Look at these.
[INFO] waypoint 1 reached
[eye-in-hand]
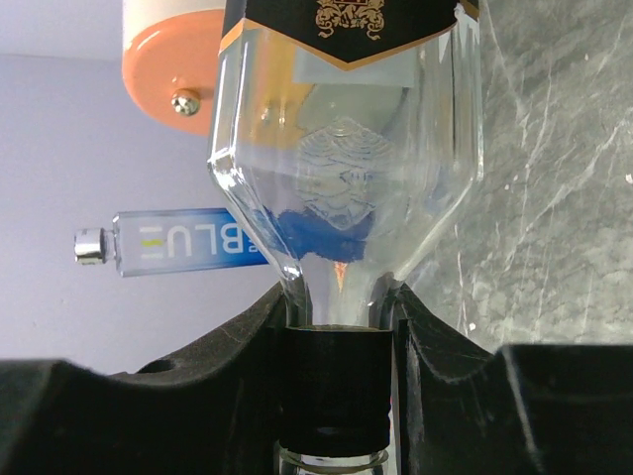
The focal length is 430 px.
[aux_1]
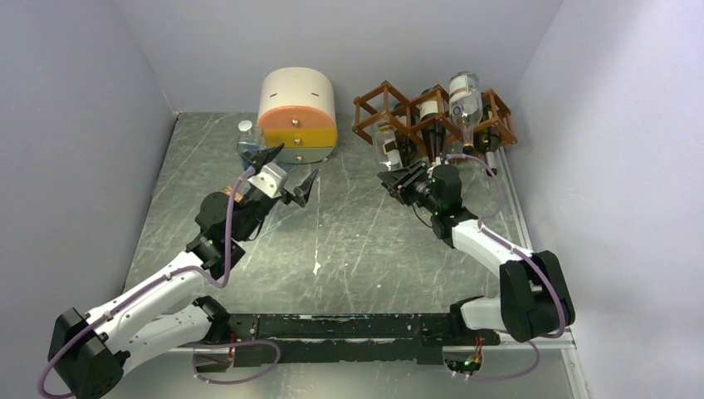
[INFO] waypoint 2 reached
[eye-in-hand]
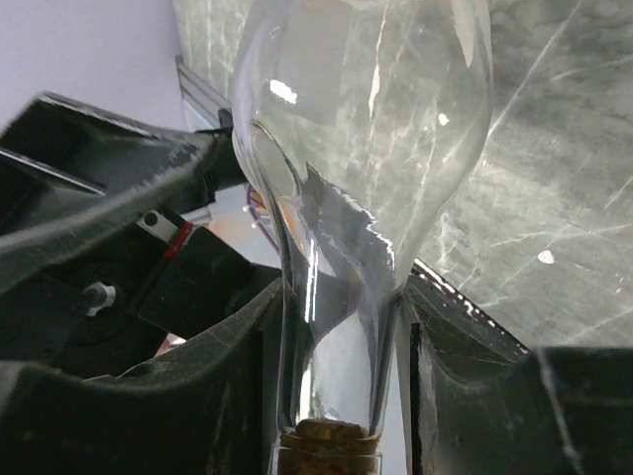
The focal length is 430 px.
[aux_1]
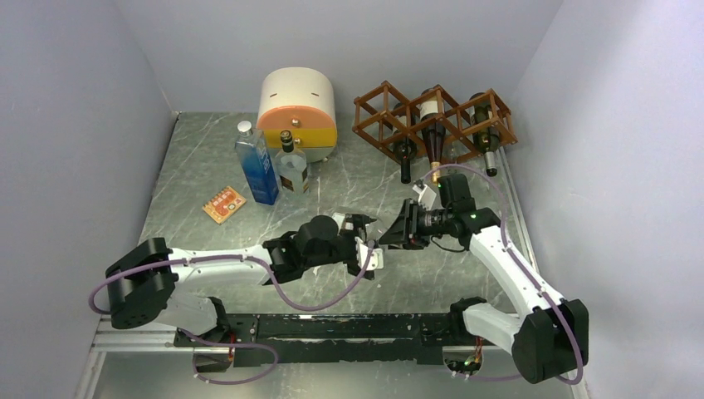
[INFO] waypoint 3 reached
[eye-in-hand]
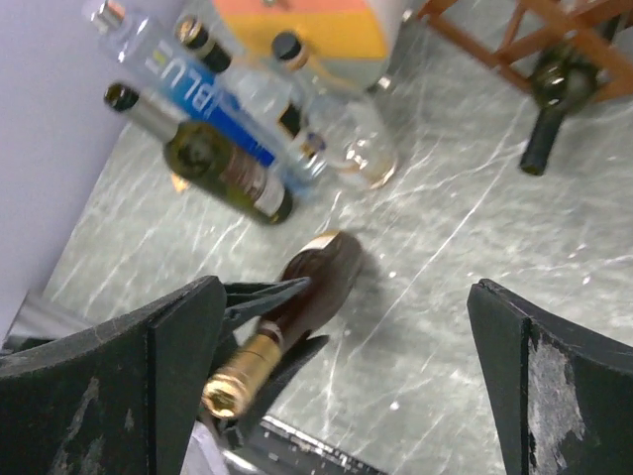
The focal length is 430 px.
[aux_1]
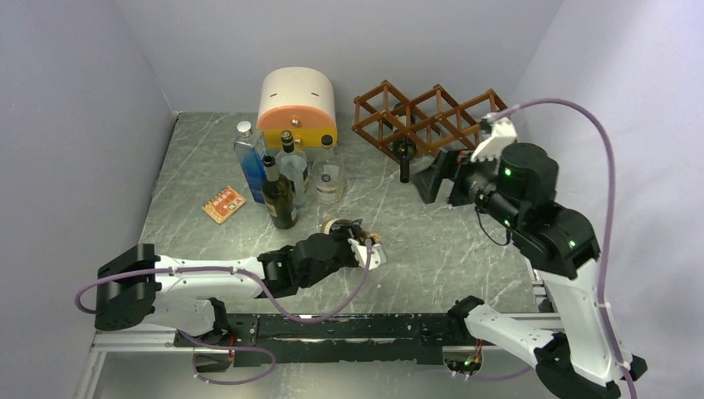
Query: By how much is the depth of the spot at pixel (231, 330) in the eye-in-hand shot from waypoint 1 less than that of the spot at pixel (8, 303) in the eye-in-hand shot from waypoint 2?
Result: 6.2 centimetres
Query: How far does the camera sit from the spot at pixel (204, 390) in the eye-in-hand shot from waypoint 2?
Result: ~6.4 centimetres
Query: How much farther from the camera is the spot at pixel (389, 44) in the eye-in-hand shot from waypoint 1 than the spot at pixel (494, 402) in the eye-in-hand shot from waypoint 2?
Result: 5.5 centimetres
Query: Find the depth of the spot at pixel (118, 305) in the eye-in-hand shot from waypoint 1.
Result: ~76.8 centimetres
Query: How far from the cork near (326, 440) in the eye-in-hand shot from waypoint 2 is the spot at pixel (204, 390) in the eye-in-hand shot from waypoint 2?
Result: ~6.0 centimetres
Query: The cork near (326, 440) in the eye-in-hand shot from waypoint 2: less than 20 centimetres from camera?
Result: Yes
